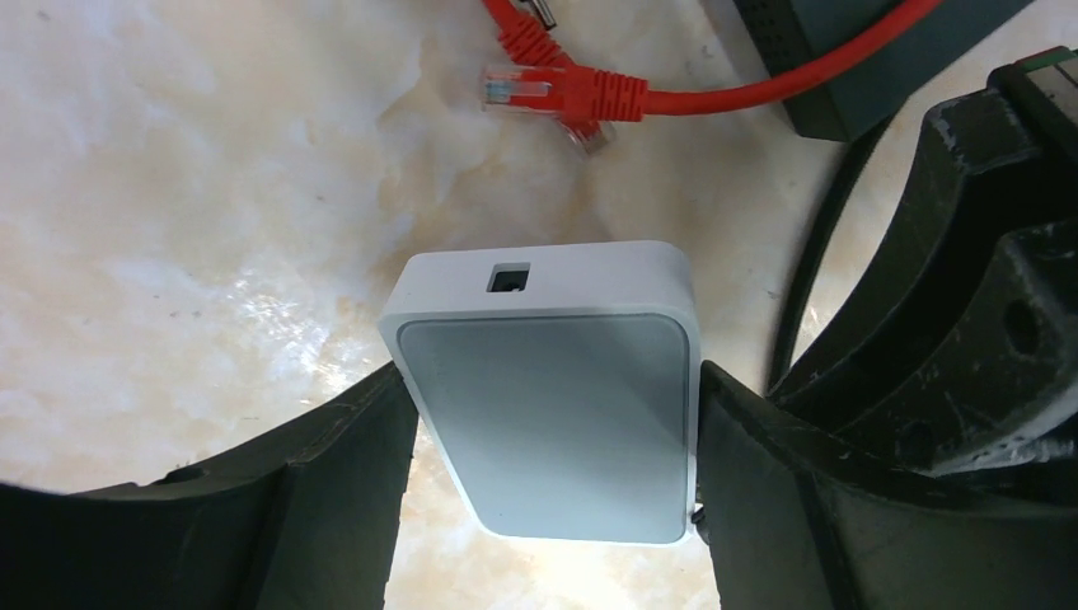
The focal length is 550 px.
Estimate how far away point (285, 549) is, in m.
0.074
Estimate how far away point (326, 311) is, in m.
0.170
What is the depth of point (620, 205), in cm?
17.7
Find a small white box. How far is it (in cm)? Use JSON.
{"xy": [540, 337], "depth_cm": 11.3}
